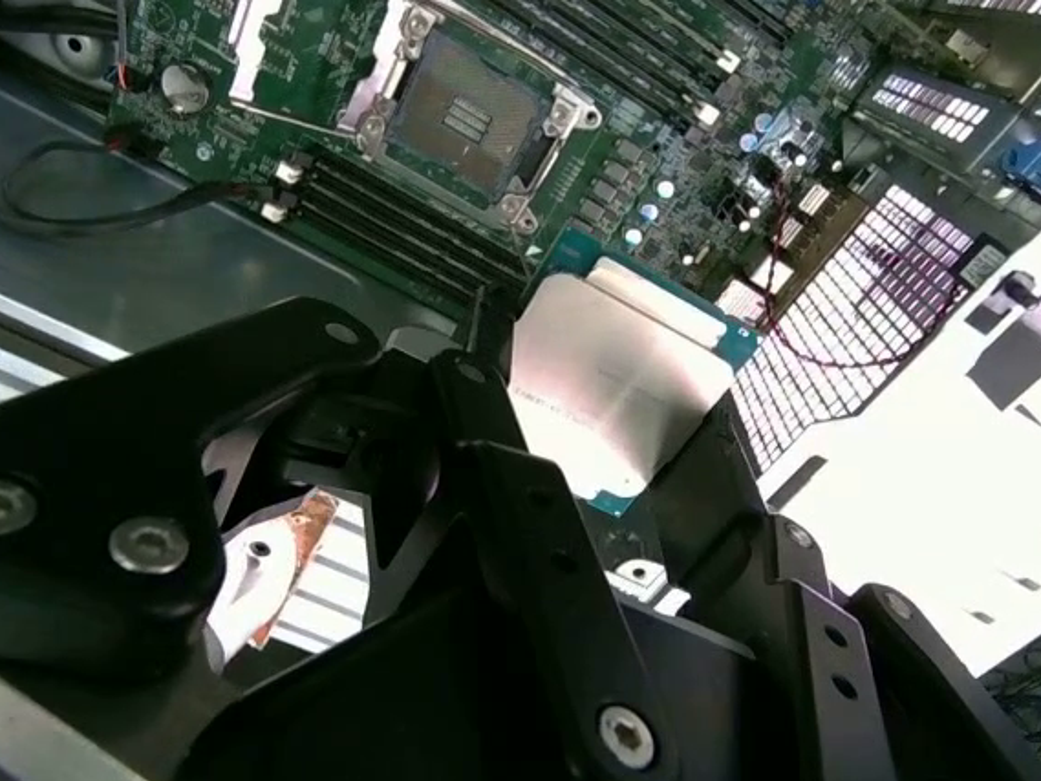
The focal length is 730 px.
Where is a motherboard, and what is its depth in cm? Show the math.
Pixel: (429, 141)
Opposite edges: (160, 160), (835, 160)
Span in the image = 835 - 160 = 675 px
True span ≈ 30.9 cm
Depth = focal length · true span / span in the image = 730 · 30.9 / 675 = 33.4 cm
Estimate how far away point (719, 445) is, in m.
0.142
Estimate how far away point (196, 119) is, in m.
0.323
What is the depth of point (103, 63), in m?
0.326
